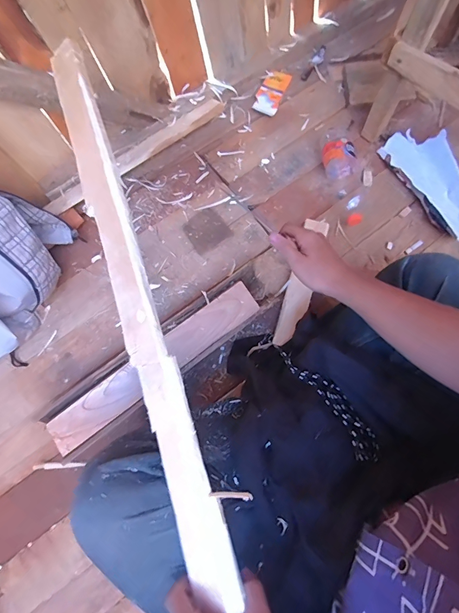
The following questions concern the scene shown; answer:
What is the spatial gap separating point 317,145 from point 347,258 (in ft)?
0.870

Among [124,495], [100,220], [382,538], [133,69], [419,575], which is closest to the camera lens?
[419,575]

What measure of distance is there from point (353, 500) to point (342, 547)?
47 millimetres

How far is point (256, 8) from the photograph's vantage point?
0.755 meters

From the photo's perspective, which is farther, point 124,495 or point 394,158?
point 394,158

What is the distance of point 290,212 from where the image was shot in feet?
2.442

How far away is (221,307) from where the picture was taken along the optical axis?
61.8cm

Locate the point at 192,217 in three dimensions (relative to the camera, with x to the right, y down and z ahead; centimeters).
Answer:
(-7.2, -17.6, 73.5)

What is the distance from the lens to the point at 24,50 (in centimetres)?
58.0

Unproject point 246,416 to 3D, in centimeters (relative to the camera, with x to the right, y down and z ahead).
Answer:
(2.2, 13.1, 44.9)

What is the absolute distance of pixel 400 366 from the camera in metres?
0.466

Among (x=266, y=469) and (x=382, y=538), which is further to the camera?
(x=266, y=469)

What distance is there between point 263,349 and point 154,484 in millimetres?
318

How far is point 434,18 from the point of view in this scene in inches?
21.73

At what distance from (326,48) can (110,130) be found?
21.28 inches

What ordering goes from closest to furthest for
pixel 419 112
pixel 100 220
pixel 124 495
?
pixel 124 495
pixel 100 220
pixel 419 112

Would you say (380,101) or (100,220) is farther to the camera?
(380,101)

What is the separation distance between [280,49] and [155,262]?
58.2cm

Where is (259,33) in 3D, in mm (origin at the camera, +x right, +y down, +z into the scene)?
(68, -602, 800)

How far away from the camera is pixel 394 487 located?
410 millimetres

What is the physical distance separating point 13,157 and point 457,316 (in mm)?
754

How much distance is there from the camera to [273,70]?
2.752 ft

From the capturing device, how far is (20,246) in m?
0.599
